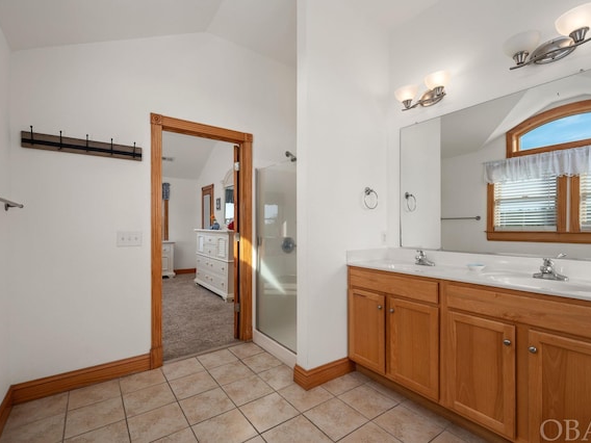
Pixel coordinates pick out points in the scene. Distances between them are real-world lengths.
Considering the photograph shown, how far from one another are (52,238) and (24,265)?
0.76 feet

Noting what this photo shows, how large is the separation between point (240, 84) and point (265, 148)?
0.65m

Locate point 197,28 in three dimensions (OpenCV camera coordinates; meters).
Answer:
(-0.86, -1.68, 2.54)

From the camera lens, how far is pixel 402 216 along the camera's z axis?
2572 millimetres

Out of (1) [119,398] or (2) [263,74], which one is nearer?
(1) [119,398]

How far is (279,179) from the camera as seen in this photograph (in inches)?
109

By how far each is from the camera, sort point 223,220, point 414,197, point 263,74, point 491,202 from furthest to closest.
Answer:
point 223,220 → point 263,74 → point 414,197 → point 491,202

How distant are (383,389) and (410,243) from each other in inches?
45.4

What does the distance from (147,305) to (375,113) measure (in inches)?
99.5

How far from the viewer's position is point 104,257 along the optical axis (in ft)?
7.29

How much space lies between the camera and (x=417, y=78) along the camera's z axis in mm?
2476

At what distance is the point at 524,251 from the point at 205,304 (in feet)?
12.6

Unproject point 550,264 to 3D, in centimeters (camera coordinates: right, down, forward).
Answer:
(147, 25, 169)

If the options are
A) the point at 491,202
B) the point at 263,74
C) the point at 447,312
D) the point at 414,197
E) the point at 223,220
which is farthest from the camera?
the point at 223,220

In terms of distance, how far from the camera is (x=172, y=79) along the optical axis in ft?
8.23

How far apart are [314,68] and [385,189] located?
1191 mm

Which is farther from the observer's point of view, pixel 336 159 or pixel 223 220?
pixel 223 220

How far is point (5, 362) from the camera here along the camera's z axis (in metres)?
1.84

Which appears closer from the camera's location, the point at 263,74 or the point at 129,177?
the point at 129,177

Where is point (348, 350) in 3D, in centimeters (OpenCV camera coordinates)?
(42, 104, 236)

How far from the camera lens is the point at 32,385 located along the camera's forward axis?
197cm

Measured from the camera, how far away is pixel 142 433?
65.5 inches

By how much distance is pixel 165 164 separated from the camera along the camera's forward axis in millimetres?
6309
